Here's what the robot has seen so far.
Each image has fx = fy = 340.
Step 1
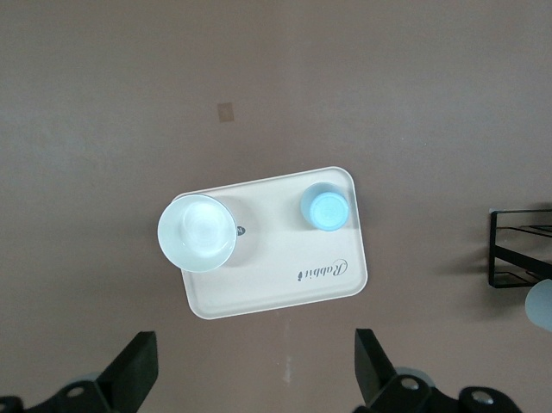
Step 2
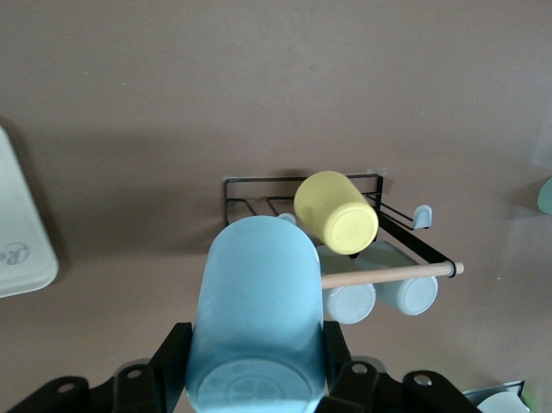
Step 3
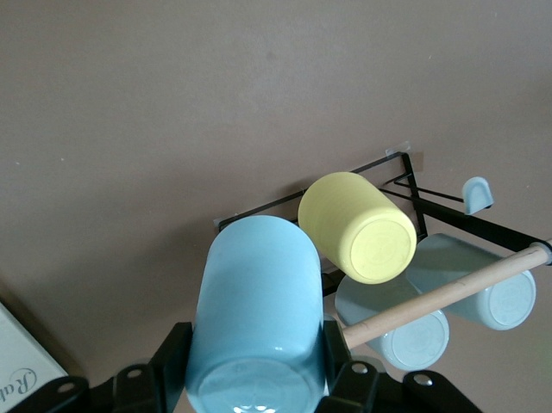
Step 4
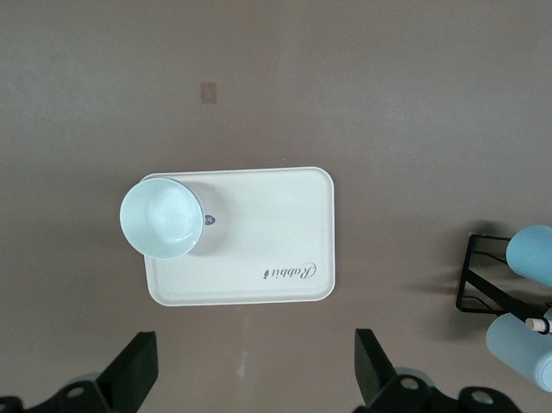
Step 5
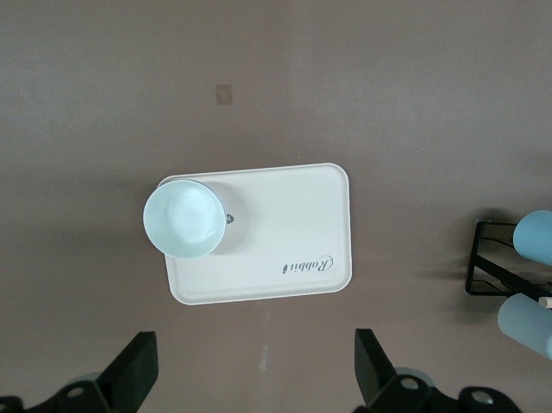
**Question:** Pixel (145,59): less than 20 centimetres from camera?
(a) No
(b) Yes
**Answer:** a

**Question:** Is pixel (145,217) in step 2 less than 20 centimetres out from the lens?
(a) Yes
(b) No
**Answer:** b

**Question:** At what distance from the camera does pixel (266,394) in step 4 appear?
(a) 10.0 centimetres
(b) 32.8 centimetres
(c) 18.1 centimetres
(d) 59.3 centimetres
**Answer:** d

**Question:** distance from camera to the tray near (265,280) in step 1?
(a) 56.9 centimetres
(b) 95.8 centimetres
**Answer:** a

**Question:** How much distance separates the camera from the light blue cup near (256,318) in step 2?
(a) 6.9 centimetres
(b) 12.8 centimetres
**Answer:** b

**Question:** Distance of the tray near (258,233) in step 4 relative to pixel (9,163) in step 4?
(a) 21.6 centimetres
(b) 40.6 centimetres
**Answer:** b

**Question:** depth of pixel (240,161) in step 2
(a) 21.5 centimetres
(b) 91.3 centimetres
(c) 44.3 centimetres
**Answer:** c

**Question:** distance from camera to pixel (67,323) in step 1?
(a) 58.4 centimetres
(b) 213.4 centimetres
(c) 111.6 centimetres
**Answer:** a

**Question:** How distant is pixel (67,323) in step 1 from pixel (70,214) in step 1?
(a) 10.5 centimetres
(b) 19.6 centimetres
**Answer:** b

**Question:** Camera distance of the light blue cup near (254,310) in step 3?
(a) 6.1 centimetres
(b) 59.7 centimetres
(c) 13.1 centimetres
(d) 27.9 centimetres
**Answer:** c

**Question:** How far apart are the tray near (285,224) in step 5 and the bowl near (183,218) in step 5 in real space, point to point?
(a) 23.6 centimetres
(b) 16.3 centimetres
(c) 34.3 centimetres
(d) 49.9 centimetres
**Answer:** b

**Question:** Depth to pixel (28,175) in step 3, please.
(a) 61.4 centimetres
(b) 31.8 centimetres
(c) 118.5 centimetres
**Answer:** b

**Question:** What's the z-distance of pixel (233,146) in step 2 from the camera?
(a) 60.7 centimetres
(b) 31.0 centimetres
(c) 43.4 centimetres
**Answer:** c

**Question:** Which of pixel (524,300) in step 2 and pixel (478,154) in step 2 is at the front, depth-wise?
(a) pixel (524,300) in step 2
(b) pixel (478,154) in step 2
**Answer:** b

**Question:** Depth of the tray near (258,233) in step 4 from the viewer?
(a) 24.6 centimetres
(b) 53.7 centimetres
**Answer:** b

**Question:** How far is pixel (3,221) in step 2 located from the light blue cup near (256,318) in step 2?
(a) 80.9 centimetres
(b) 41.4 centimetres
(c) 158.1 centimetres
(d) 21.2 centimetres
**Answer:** b

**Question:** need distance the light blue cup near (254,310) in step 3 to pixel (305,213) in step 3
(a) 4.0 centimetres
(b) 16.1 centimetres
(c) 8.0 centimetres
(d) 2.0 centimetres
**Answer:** b

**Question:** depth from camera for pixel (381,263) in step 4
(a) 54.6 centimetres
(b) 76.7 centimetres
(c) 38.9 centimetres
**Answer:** a

